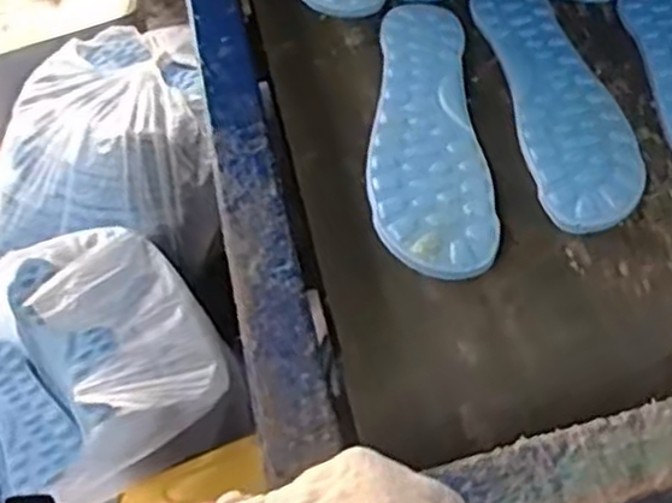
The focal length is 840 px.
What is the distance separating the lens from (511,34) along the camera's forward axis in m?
0.632

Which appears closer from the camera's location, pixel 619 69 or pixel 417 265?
pixel 417 265

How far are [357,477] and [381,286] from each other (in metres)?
0.146

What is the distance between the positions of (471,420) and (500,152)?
0.191 metres

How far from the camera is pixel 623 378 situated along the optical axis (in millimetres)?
480

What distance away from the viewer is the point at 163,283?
35.34 inches

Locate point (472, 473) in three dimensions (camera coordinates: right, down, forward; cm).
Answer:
(7.2, 11.3, 44.3)

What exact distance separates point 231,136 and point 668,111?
0.311 m

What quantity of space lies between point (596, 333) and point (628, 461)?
0.261 ft

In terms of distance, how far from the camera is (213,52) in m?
0.639

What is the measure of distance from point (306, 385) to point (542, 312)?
145 mm

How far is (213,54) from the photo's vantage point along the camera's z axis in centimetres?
63.7

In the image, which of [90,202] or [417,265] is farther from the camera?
[90,202]

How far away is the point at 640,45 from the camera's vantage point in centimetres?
61.9

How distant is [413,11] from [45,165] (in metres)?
0.566

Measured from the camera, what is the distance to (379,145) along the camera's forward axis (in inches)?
22.43

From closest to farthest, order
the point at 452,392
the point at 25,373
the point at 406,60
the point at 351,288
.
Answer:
the point at 452,392, the point at 351,288, the point at 406,60, the point at 25,373

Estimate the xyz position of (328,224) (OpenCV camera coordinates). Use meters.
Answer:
(-0.004, -0.019, 0.556)

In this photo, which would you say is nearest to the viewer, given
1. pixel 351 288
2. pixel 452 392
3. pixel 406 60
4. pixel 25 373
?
pixel 452 392

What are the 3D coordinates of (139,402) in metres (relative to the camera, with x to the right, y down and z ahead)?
(-0.175, 0.133, 0.809)

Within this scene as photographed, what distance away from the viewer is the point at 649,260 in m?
0.514

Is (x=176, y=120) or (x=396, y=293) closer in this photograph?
(x=396, y=293)

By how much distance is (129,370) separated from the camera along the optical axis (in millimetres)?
841
